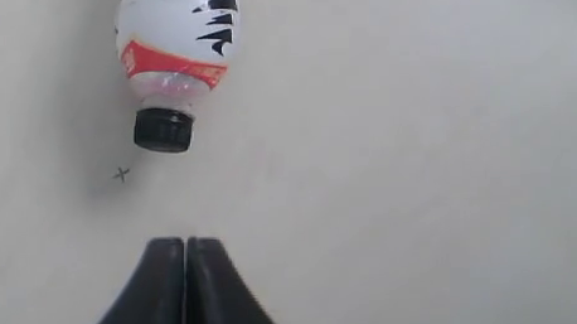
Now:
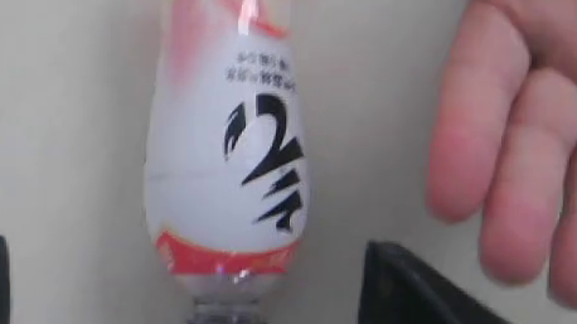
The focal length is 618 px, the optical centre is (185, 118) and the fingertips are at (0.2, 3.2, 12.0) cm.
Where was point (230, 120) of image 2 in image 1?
out of view
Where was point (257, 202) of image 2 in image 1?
[202, 26]
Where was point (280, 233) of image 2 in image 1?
[214, 53]
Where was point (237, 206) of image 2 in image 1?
[187, 25]
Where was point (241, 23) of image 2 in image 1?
out of view
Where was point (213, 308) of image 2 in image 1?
[158, 102]
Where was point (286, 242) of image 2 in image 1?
[217, 61]
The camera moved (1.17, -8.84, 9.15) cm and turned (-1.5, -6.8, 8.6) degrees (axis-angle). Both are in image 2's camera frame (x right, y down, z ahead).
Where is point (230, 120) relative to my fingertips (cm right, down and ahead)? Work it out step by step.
In image 1: out of view, so can't triangulate
Depth: about 22.5 cm
Right of the camera = (x - centre x) * depth / focal length = (230 - 185) * 22.5 / 618 = 1.6 cm
Down from the camera = (y - centre y) * depth / focal length = (120 - 118) * 22.5 / 618 = 0.1 cm
Offset = (right, down, depth) - fingertips = (1.6, 0.1, 22.5) - (0.2, 3.2, 12.0) = (1.4, -3.1, 10.5) cm
Between the fingers? no
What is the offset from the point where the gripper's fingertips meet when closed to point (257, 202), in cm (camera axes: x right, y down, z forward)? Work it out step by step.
In image 1: (202, 26)
Lens distortion: small
With the camera's turn undone = (202, 26) rotated by (1.5, 6.8, -8.6) degrees = (261, 1)
Shift in y = 1 - 202 = -201 px
Pixels from centre = 1 - 118 = -117 px
Depth = (focal length * move down - pixels from centre * move ahead) / shift = (618 * (-8.84) - (-117) * 9.15) / (-201) = (-5463.12 - (-1070.55)) / (-201) = -4392.57 / (-201) = 21.9 cm
Right of the camera = (x - centre x) * depth / focal length = (257 - 185) * 21.9 / 618 = 2.6 cm
Down from the camera = (y - centre y) * depth / focal length = (202 - 118) * 21.9 / 618 = 3.0 cm
Offset = (right, down, depth) - fingertips = (2.6, 3.0, 21.9) - (0.2, 3.2, 12.0) = (2.4, -0.2, 9.9) cm
Between the fingers? no
